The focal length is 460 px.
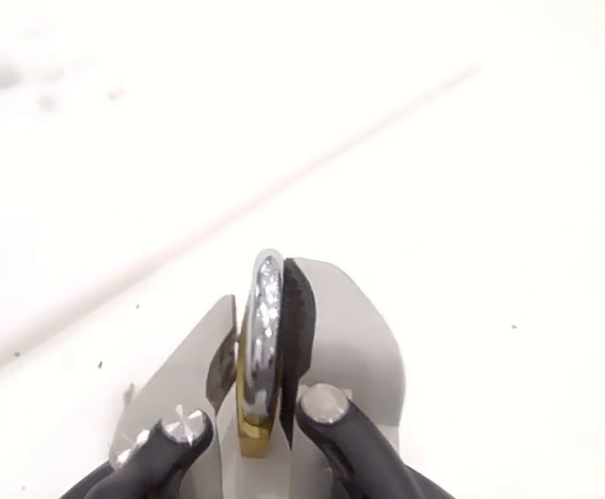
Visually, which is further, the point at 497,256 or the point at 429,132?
the point at 429,132

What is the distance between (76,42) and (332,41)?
0.389 feet

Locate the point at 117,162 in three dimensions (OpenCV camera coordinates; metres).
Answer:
(-0.072, -0.034, 0.179)

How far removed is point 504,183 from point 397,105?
0.189 ft

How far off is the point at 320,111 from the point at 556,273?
11.6 cm

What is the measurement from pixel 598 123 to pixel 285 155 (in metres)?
0.15

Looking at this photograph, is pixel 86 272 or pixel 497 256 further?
pixel 497 256

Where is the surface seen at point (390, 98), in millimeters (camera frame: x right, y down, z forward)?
(39, -67, 219)

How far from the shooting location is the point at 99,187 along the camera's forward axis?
0.17m

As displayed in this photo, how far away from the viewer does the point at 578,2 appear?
0.28 meters

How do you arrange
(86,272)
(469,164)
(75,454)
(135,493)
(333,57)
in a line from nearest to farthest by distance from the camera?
(135,493)
(75,454)
(86,272)
(469,164)
(333,57)

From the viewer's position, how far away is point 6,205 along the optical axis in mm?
162

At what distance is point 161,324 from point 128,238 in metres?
0.04

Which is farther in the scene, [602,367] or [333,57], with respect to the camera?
[333,57]

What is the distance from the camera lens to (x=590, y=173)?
8.31 inches

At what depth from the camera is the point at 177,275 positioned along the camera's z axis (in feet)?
0.52

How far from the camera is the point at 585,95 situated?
0.784ft

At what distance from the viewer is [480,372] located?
15.6 cm

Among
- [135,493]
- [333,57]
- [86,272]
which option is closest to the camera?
[135,493]

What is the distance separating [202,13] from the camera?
0.23 m

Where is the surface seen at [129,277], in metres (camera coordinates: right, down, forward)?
(-0.059, 0.010, 0.155)

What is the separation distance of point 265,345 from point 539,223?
14.2 centimetres

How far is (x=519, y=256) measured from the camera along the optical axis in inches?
7.19
